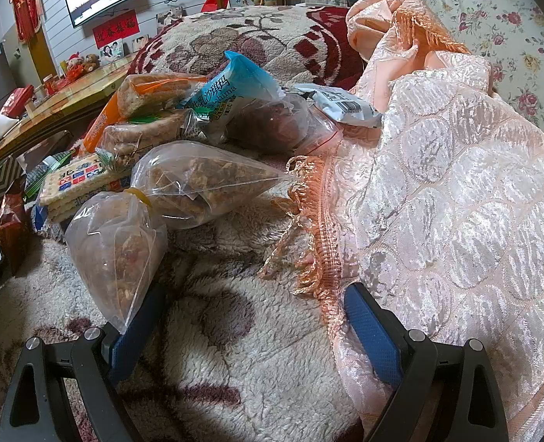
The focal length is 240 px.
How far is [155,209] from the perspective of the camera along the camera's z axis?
9.1cm

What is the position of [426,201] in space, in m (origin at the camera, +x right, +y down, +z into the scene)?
(0.079, -0.010, 0.103)

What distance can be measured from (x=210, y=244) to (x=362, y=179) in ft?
0.363

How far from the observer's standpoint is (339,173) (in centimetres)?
16.3

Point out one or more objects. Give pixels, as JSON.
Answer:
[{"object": "red banner", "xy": [115, 33]}]

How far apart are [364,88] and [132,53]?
2.164m

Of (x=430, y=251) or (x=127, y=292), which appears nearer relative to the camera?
(x=127, y=292)

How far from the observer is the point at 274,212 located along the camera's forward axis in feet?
0.397

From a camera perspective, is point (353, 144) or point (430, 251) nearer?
point (430, 251)

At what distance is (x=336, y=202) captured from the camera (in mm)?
136

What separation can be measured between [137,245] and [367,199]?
4.47 inches

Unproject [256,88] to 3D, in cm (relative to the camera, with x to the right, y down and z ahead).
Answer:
(-0.8, -7.8, 12.6)

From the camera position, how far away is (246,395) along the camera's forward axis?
7.4 centimetres

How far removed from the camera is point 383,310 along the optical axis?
0.083 metres

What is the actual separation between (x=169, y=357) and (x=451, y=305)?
0.411 ft

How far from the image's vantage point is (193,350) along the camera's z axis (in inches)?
3.38

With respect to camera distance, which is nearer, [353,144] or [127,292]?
[127,292]

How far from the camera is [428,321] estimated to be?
8.3cm
